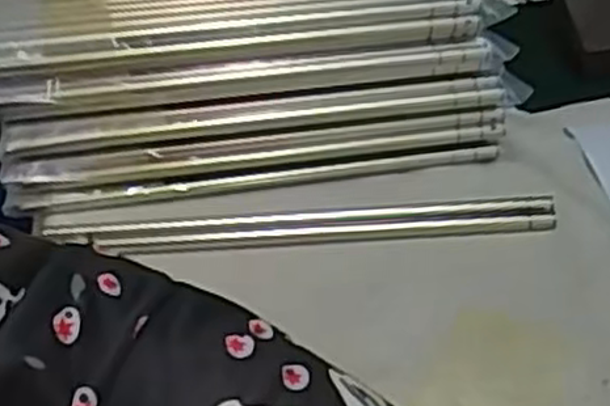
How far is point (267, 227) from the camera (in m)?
0.41
